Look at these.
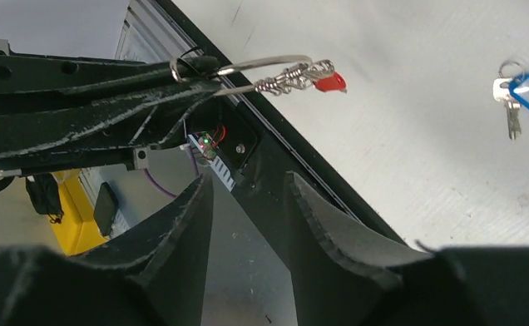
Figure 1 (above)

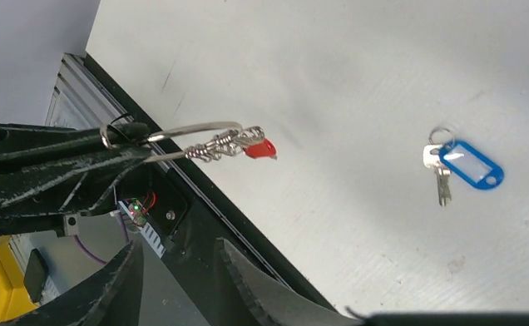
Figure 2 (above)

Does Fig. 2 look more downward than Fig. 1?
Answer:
no
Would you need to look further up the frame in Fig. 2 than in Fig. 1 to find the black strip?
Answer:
no
